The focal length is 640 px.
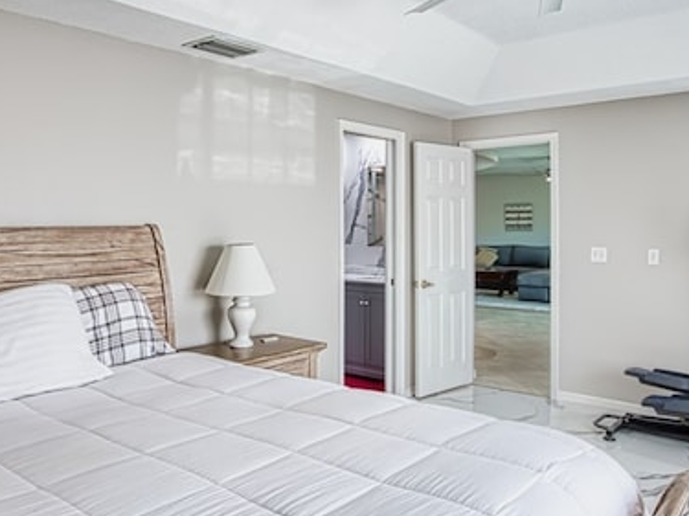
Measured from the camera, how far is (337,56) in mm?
3694

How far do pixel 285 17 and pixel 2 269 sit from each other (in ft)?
6.02

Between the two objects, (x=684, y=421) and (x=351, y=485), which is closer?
(x=351, y=485)

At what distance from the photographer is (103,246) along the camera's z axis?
2994 mm

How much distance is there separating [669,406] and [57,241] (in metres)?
3.61

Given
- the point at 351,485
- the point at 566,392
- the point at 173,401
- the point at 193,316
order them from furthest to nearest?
1. the point at 566,392
2. the point at 193,316
3. the point at 173,401
4. the point at 351,485

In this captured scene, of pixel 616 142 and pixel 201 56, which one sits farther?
pixel 616 142

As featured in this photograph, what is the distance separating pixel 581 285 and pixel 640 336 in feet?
1.82

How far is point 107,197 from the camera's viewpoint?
3.13m

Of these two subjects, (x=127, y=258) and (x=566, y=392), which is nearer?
(x=127, y=258)

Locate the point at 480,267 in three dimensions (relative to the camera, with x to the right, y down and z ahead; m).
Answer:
(2.64, 0.18, 12.80)

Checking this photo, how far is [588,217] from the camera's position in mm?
5089

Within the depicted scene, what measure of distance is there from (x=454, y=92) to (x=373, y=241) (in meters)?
2.08

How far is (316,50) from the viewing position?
355cm

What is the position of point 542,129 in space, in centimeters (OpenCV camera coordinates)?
(157, -103, 525)

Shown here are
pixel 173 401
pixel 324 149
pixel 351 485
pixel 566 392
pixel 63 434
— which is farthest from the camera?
pixel 566 392

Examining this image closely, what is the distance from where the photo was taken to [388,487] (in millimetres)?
1458

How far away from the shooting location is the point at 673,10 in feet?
13.2

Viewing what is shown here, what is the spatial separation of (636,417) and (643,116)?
214 centimetres

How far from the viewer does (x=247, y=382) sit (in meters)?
2.40

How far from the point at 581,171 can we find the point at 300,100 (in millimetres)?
2329

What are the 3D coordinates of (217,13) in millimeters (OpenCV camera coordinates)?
(-596, -1142, 2954)

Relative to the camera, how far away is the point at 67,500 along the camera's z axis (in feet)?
4.45
